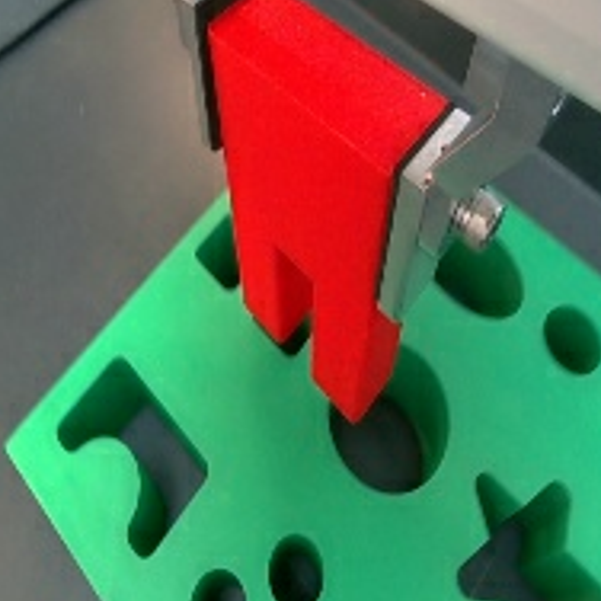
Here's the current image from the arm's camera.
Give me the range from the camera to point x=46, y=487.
0.202 meters.

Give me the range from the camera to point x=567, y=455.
0.212 meters.

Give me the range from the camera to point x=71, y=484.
0.203 meters.

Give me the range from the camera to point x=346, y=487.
0.205 meters.

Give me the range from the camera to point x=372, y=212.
0.118 meters.

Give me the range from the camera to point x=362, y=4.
0.377 meters.

